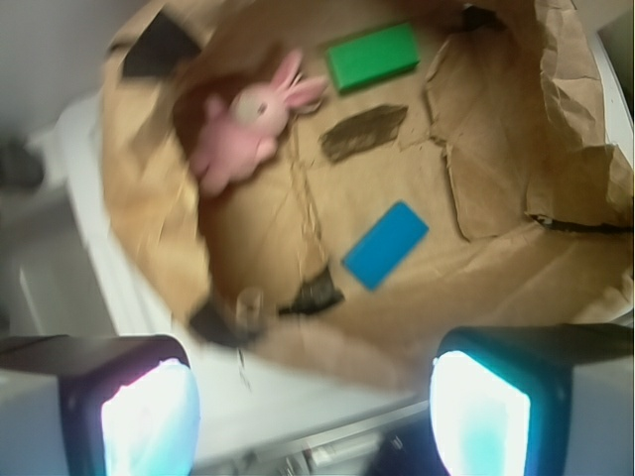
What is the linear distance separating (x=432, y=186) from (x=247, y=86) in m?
0.153

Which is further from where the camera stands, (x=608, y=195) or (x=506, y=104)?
(x=506, y=104)

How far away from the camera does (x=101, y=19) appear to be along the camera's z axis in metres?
0.179

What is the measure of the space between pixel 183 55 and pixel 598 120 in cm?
19.2

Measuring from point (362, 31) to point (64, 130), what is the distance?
0.238m

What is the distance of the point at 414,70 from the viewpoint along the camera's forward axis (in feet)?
0.773

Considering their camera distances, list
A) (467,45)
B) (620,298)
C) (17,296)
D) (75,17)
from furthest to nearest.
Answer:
(17,296)
(467,45)
(75,17)
(620,298)

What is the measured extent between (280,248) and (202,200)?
6.7 cm

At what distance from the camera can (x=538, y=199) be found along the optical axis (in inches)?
8.50

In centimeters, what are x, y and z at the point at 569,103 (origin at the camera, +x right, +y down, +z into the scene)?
(12.7, -6.6, 14.3)

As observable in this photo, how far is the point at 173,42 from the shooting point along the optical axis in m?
0.137

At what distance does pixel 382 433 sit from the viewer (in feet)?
0.788

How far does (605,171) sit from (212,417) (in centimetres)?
29.0

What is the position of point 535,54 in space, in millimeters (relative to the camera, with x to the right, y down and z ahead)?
(145, -117, 188)

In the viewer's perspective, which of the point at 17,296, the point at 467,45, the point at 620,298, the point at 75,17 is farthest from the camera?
the point at 17,296

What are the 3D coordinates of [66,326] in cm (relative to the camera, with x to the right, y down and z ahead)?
(-20.2, 7.2, 26.9)

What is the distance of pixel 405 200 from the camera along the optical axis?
0.791 feet

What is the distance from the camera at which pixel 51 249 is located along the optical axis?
0.263 meters

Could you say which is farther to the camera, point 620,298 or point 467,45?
point 467,45

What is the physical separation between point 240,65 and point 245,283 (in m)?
0.155

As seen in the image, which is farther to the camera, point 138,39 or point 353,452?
point 353,452

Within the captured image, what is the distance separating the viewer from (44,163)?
25.0 cm

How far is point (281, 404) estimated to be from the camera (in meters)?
0.244
